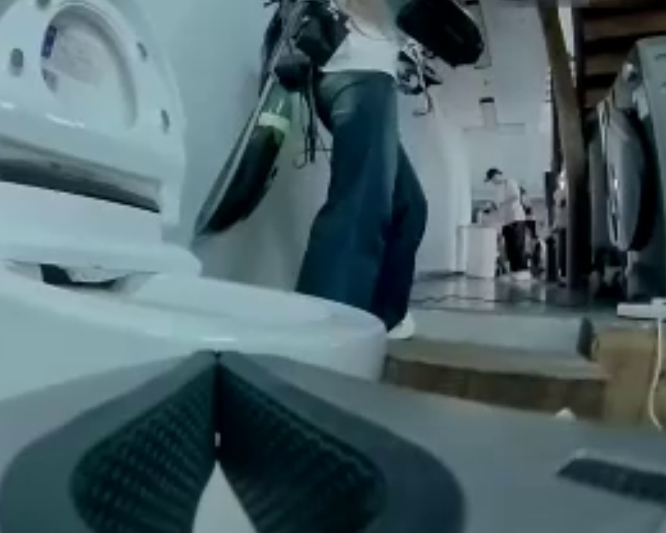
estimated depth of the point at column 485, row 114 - 5.132 m
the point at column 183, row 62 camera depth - 0.885 m
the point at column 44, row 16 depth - 0.420 m
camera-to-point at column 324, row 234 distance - 0.929 m
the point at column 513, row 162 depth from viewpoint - 5.218 m
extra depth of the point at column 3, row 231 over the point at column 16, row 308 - 0.135 m
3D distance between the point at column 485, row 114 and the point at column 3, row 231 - 5.756 m
